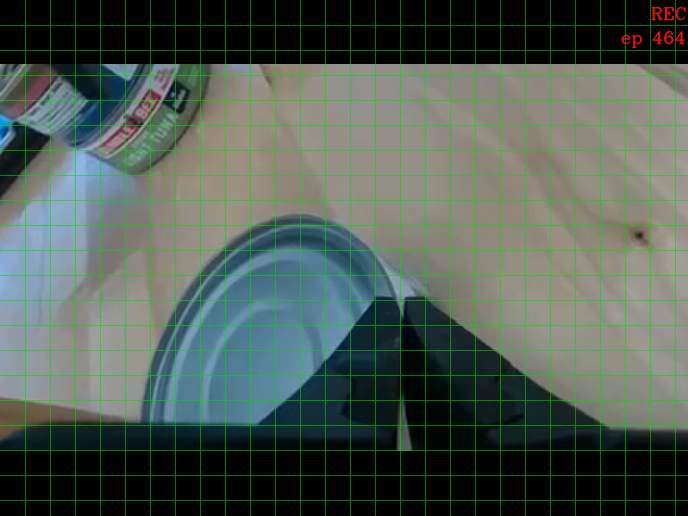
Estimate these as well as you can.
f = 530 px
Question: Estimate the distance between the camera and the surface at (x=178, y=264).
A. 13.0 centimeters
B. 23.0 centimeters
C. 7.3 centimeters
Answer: B. 23.0 centimeters

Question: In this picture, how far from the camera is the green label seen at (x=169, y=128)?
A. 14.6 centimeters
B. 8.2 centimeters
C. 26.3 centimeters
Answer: C. 26.3 centimeters

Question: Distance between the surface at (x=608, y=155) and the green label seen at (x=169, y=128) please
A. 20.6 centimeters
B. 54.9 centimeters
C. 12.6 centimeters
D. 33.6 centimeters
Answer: A. 20.6 centimeters

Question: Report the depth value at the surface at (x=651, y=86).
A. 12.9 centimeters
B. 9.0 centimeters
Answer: A. 12.9 centimeters

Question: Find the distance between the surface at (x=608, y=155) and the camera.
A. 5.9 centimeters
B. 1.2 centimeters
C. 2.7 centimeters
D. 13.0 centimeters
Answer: D. 13.0 centimeters

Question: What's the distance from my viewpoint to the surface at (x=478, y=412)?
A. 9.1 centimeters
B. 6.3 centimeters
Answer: B. 6.3 centimeters

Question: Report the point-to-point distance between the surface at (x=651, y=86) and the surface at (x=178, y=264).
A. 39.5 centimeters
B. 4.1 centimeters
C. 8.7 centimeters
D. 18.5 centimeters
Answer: D. 18.5 centimeters

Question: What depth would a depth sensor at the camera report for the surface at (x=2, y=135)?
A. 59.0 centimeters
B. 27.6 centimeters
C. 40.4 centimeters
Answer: C. 40.4 centimeters

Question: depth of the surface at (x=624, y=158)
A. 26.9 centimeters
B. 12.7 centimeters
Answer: B. 12.7 centimeters

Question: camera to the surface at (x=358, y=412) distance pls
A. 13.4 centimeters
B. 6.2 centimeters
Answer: B. 6.2 centimeters

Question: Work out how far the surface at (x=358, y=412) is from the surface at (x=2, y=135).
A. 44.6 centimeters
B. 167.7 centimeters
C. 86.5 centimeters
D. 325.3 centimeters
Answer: A. 44.6 centimeters

